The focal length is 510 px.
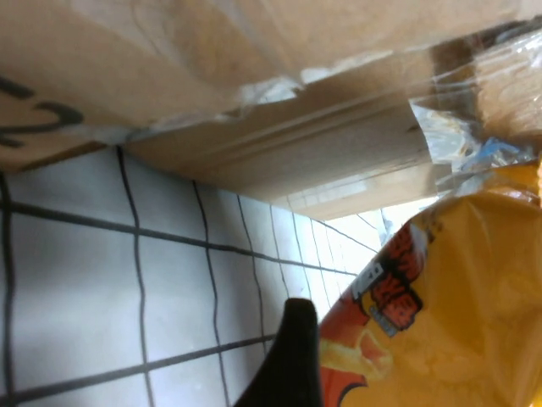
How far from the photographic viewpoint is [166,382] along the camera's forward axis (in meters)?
0.153

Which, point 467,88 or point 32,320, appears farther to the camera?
point 467,88

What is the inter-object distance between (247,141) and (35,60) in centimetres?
9.3

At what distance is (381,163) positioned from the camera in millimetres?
219

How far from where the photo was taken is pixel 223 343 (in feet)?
0.638

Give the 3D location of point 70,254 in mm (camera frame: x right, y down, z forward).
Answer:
(-49, 11, 127)

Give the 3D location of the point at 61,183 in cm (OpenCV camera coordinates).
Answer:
(-5.2, -0.7, 13.0)

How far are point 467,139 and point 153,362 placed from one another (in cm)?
12.9

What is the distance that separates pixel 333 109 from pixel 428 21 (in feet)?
0.212

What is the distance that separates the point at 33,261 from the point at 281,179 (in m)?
0.122

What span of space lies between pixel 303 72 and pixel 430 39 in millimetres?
21

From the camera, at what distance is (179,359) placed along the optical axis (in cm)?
16.3

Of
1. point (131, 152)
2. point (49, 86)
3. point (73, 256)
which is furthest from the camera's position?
point (131, 152)

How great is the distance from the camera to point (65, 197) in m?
0.131

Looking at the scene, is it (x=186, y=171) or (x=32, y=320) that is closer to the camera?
(x=32, y=320)

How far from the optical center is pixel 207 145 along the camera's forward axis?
0.157 metres

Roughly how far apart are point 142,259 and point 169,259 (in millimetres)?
16

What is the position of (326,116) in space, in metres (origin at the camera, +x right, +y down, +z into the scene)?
(0.017, -0.027, 0.147)

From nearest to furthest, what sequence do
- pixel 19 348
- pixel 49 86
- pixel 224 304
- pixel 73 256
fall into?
pixel 49 86 < pixel 19 348 < pixel 73 256 < pixel 224 304

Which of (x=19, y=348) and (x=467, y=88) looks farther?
(x=467, y=88)

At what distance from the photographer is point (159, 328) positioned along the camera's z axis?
0.156 metres

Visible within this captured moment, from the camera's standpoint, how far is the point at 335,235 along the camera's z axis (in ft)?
1.524

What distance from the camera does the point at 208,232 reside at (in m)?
0.207
